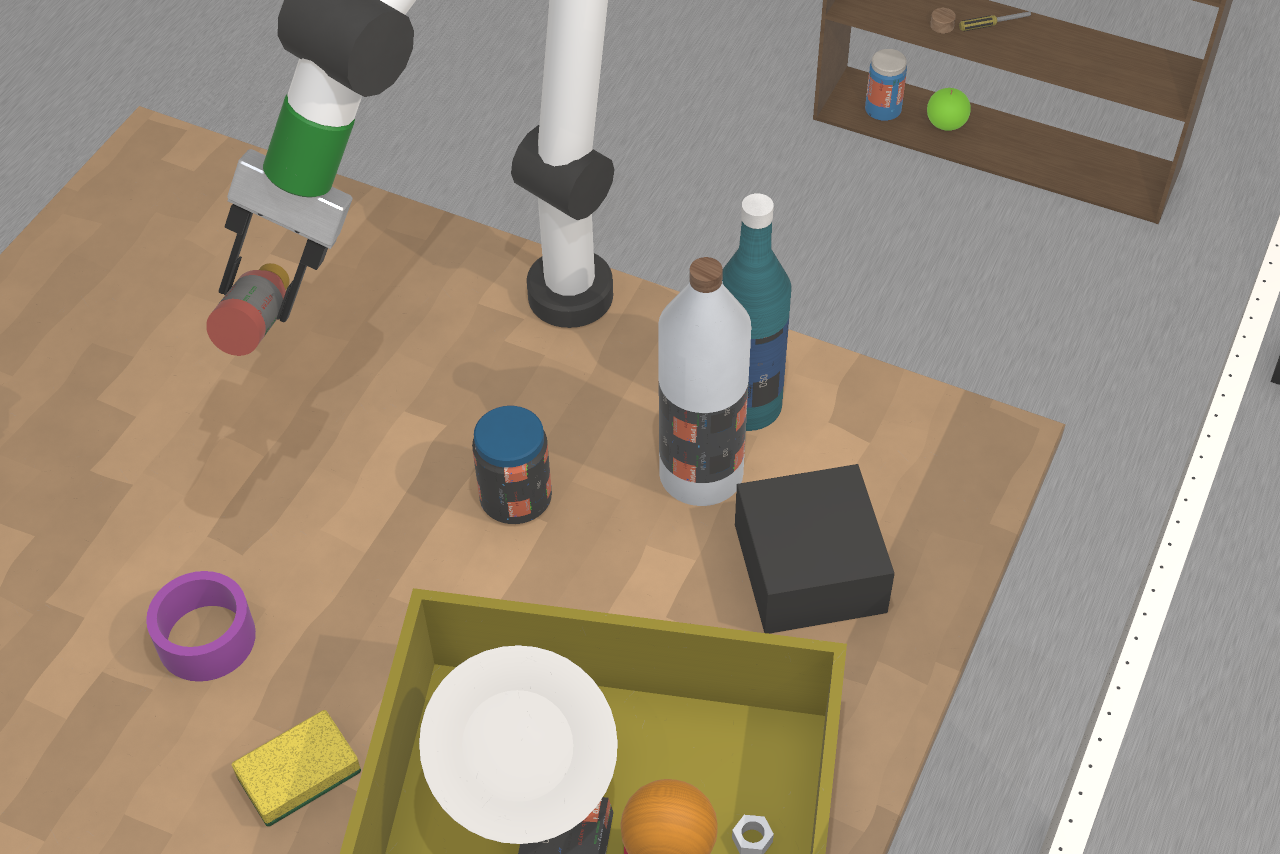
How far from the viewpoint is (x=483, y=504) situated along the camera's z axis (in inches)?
73.27

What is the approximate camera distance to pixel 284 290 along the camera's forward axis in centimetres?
161.1

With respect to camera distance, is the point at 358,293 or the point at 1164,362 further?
the point at 1164,362

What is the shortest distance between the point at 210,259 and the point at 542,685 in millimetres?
758

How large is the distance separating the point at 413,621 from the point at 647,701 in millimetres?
243

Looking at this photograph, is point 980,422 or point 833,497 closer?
point 833,497

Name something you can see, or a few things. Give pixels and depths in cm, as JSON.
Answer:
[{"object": "jar", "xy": [512, 465], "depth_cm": 178.6}, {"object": "box", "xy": [813, 549], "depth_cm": 175.6}]

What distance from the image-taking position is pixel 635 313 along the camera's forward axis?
2.04m

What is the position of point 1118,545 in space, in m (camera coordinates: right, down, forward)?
(0.761, 0.189, 2.898)

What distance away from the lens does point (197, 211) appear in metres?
2.15

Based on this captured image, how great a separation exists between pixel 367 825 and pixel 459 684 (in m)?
0.14

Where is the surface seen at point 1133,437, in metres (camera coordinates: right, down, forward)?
(0.821, 0.017, 3.030)

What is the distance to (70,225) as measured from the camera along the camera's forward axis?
2.14 m

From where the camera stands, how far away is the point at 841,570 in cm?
174.1

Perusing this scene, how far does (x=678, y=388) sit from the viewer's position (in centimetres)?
173.8

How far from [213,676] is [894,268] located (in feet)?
5.98

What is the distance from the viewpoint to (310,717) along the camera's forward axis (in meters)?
1.70

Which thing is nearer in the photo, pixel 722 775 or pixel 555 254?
pixel 722 775
